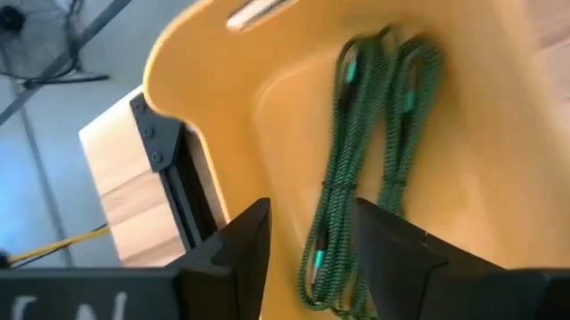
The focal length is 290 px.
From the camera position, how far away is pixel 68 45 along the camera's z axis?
5.276 feet

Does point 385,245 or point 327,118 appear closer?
point 385,245

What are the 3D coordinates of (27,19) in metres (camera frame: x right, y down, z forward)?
(-1.305, -0.721, 1.434)

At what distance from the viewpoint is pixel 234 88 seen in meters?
0.18

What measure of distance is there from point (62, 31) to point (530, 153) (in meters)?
2.08

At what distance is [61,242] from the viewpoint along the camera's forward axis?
63.1cm

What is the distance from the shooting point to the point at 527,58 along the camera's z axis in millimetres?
140

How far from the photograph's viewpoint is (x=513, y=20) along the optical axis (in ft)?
0.46

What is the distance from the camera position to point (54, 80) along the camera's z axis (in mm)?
1563

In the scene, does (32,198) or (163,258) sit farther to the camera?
(32,198)

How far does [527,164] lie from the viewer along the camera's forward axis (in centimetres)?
14.3

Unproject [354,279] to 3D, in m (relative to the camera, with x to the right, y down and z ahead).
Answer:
(0.041, 0.071, 0.173)

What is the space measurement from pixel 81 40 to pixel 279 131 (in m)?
1.96

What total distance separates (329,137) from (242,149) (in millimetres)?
57

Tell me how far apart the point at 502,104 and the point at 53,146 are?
228.7 cm

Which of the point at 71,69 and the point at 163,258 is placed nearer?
the point at 163,258

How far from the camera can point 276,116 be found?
198 mm
